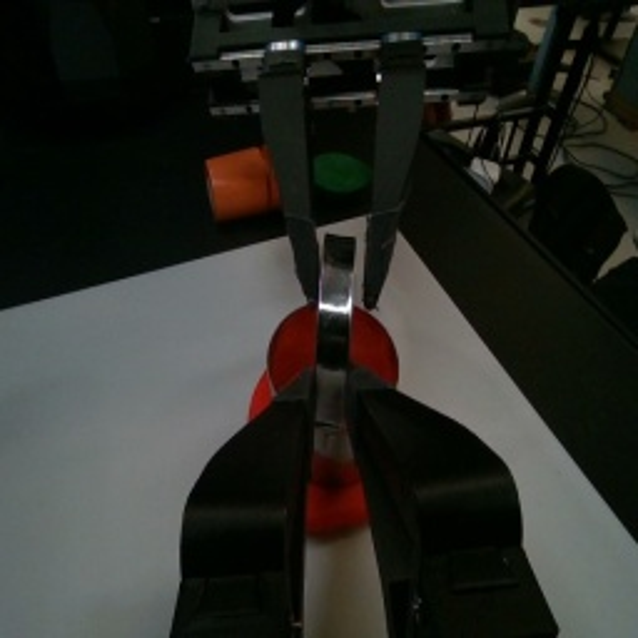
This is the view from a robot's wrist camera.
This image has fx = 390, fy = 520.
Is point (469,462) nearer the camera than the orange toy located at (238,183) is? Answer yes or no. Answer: Yes
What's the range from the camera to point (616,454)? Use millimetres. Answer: Maybe 199 mm.
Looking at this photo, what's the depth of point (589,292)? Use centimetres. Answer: I'd estimate 26.9 cm.
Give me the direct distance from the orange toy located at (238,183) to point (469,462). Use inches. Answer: About 9.1 in apart.
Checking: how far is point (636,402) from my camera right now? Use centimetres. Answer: It's roughly 22.0 cm from the lens.
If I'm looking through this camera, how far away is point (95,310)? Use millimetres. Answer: Its depth is about 233 mm.
